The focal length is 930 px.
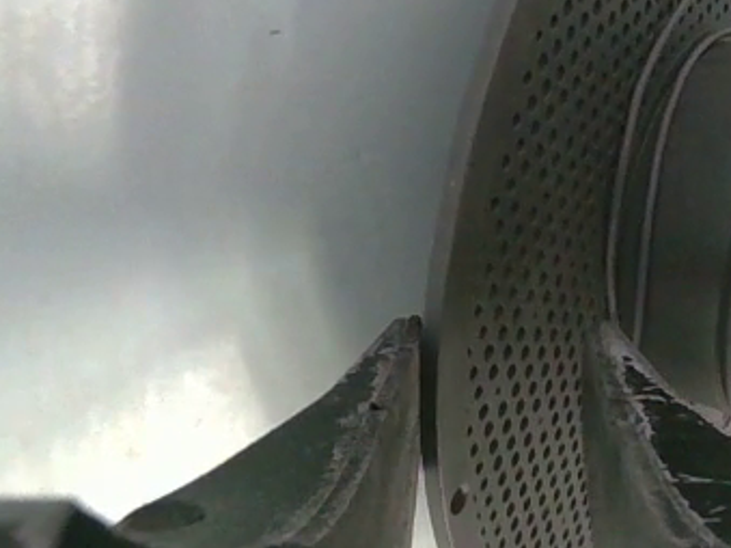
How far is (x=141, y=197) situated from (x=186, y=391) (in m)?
0.032

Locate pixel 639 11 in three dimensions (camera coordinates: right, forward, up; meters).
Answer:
(0.049, 0.159, 0.047)

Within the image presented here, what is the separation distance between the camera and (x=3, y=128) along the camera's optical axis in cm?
11.8

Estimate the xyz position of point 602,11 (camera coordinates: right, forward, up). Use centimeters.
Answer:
(4.0, 15.1, 4.4)

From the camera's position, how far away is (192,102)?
13.3 centimetres

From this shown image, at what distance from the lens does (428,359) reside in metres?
0.138

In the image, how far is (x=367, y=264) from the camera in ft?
0.539

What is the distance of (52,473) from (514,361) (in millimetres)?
71

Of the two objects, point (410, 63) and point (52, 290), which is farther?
point (410, 63)

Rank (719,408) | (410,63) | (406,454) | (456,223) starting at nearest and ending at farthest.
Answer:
1. (406,454)
2. (456,223)
3. (410,63)
4. (719,408)

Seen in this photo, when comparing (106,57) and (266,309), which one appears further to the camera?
(266,309)

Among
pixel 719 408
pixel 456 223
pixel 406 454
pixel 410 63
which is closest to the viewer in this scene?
pixel 406 454

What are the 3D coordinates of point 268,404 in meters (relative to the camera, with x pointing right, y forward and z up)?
(-0.015, 0.160, -0.021)

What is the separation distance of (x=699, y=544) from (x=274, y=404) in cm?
11.0

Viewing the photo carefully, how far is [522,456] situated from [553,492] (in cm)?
1.8

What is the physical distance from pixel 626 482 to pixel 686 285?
93mm

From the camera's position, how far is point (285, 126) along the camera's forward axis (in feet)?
0.472

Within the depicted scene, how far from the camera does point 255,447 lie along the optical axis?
9.7 centimetres

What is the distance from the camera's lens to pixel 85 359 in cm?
13.5

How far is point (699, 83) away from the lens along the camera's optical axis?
0.574 ft

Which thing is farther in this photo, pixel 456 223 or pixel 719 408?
pixel 719 408

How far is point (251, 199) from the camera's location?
0.144 meters
